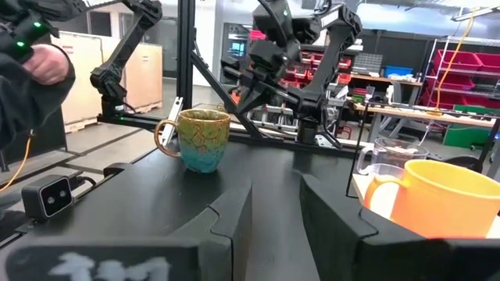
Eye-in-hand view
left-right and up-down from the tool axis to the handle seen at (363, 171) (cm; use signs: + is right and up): 16.2, -12.5
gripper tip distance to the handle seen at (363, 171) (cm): 32.3
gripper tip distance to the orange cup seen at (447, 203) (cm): 22.0
